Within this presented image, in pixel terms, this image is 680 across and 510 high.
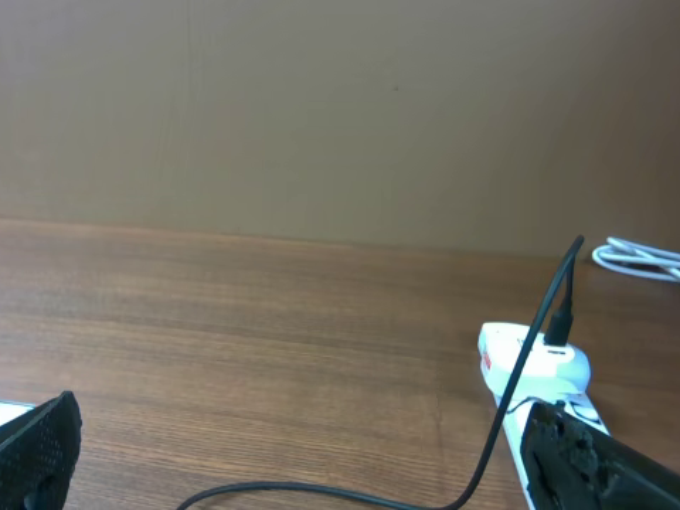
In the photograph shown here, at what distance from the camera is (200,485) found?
0.29 metres

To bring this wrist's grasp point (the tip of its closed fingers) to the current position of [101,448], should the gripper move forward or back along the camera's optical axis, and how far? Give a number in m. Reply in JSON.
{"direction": "forward", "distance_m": 0.208}

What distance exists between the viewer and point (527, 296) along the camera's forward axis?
0.54 meters

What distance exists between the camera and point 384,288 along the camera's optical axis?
54.0 cm

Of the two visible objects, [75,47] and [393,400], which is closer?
[393,400]

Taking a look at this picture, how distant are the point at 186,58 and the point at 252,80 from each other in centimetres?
8.6

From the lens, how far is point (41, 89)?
572mm

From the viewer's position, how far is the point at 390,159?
59.7cm

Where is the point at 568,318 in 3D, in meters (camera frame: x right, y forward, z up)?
(0.168, 0.352, -0.046)

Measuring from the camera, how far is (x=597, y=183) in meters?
0.60

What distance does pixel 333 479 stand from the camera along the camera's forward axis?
0.30 meters

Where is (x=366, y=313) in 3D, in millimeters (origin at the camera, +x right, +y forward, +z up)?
(26, 485, -61)

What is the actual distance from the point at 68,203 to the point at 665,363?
2.444ft

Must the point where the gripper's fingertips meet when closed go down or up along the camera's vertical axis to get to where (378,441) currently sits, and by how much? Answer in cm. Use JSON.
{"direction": "down", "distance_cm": 9.9}

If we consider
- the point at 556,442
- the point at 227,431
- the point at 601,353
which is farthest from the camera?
the point at 601,353

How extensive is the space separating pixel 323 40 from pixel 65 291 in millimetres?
410

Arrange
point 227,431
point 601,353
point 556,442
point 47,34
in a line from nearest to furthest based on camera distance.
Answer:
point 556,442, point 227,431, point 601,353, point 47,34

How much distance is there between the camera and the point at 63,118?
0.59 meters

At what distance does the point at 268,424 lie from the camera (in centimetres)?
33.7

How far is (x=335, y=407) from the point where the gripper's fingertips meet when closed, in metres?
0.28

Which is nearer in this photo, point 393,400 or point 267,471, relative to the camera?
point 267,471

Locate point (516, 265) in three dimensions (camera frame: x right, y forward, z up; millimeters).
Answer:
(227, 616, -14)

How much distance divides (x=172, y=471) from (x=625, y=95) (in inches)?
23.88

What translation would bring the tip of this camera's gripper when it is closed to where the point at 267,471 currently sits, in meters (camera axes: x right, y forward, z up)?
(-0.041, 0.206, -0.108)

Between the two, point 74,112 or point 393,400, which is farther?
point 74,112

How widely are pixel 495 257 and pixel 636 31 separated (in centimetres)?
29.5

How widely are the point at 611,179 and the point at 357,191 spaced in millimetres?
315
